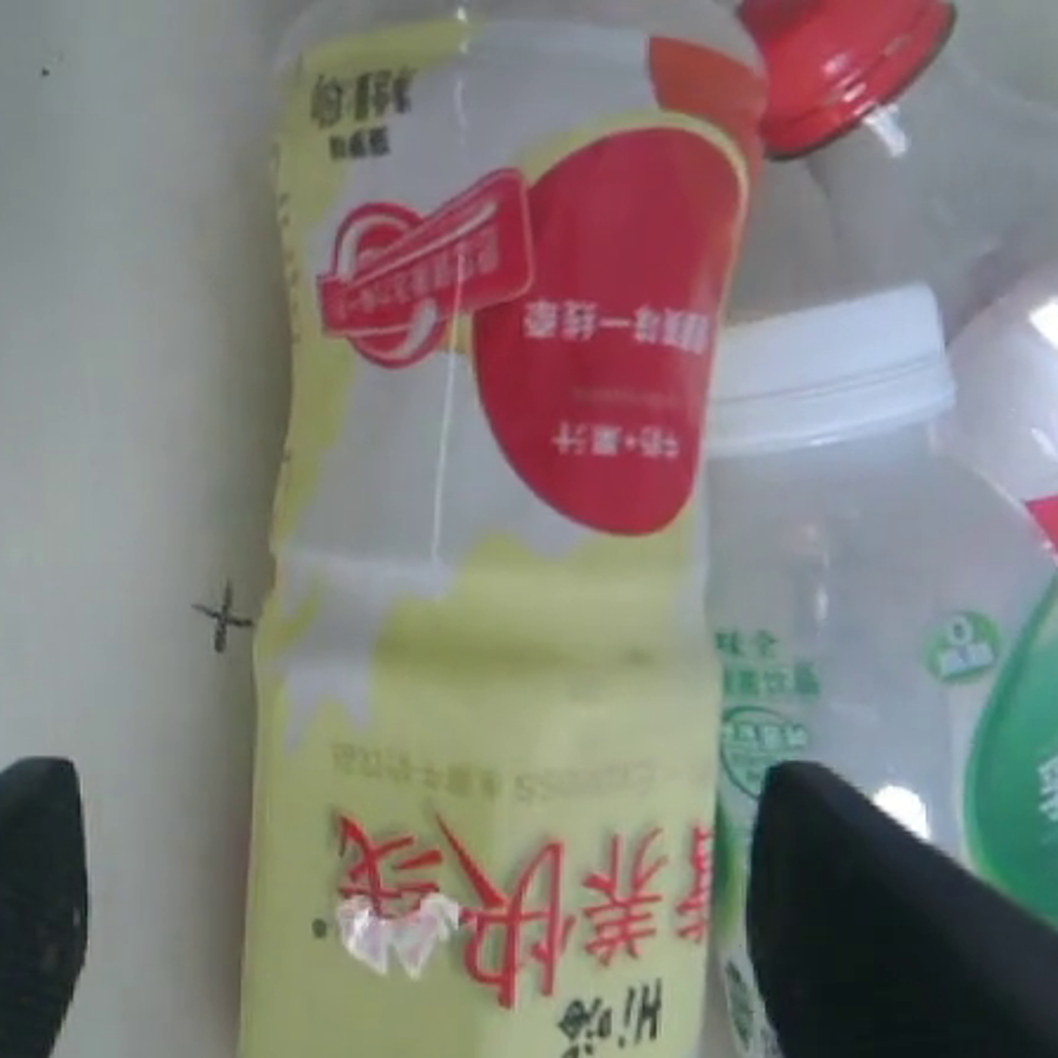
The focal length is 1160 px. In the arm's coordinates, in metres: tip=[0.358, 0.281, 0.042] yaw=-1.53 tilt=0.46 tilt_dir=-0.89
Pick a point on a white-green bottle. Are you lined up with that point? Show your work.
White-green bottle: at (846, 712)
Where the gripper would land: (423, 839)
Offset right in the picture ≈ 0.060 m
Offset up in the picture ≈ 0.008 m
Picture right, in the arm's axes = (cos(yaw), sin(yaw)) = (cos(-1.53), sin(-1.53)) = (0.041, -0.999)
Picture up, in the arm's axes = (-sin(yaw), cos(yaw)) = (0.999, 0.041)
Move = offset right × picture right + offset up × picture up = 0.060 × (0.041, -0.999) + 0.008 × (0.999, 0.041) = (0.010, -0.060) m
Target = tip + move = (0.358, 0.281) + (0.010, -0.060) = (0.368, 0.221) m
Distance to move = √(0.010² + (-0.060)²) = 0.061 m
Lined up (within 0.02 m)? 0.061 ≥ 0.02, so no
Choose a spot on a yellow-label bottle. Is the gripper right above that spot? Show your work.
Yellow-label bottle: at (492, 712)
Where the gripper would land: (423, 839)
Offset right in the picture ≈ 0.007 m
Offset up in the picture ≈ 0.014 m
Picture right, in the arm's axes = (cos(yaw), sin(yaw)) = (cos(-1.53), sin(-1.53)) = (0.041, -0.999)
Picture up, in the arm's axes = (-sin(yaw), cos(yaw)) = (0.999, 0.041)
Move = offset right × picture right + offset up × picture up = 0.007 × (0.041, -0.999) + 0.014 × (0.999, 0.041) = (0.014, -0.006) m
Target = tip + move = (0.358, 0.281) + (0.014, -0.006) = (0.372, 0.275) m
Distance to move = √(0.014² + (-0.006)²) = 0.015 m
Lined up (within 0.02 m)? 0.015 < 0.02, so yes
